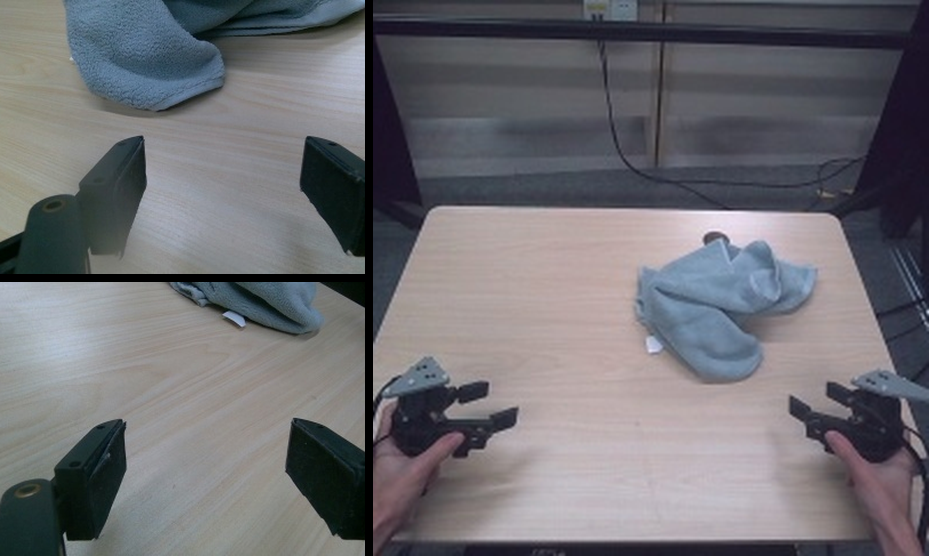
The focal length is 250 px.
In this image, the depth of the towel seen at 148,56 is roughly 19.1 centimetres.
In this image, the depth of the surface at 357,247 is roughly 6.5 centimetres.
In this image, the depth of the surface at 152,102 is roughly 19.6 centimetres.
